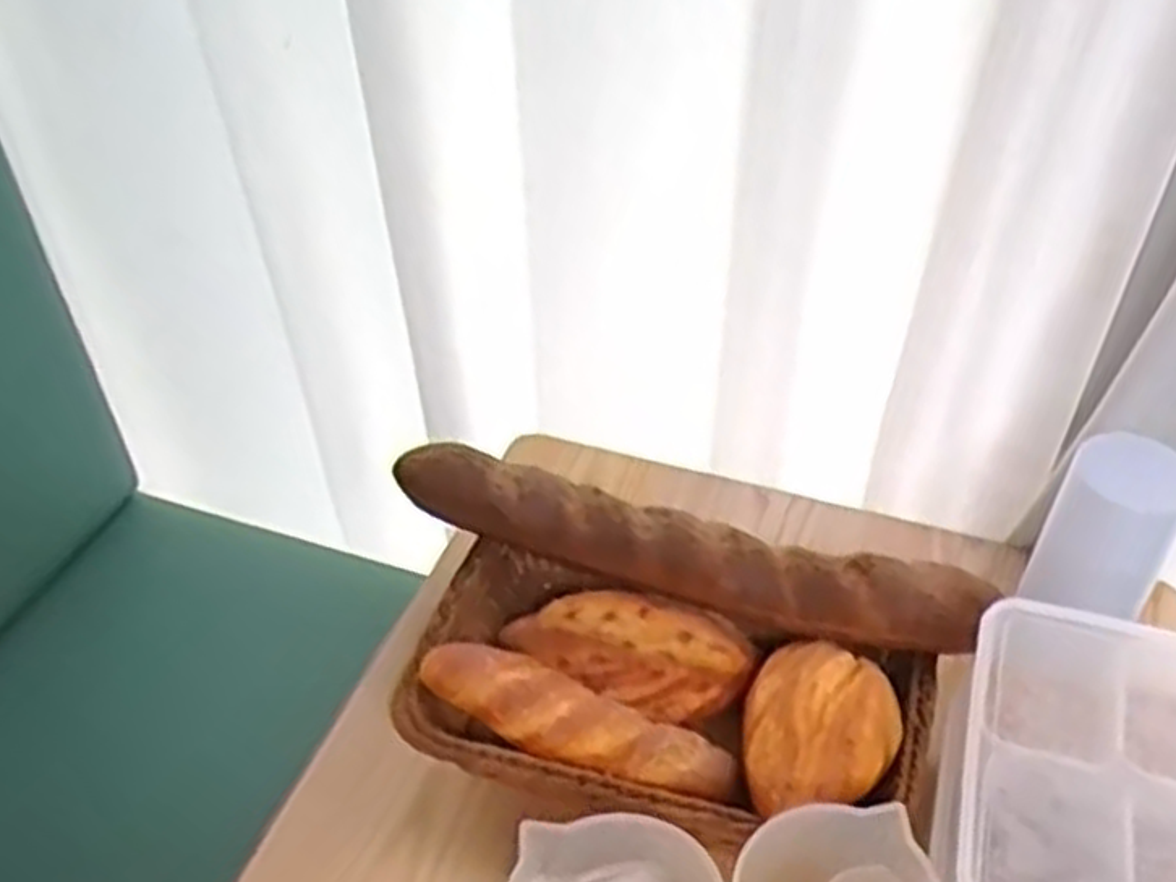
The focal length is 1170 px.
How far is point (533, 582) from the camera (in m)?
0.755
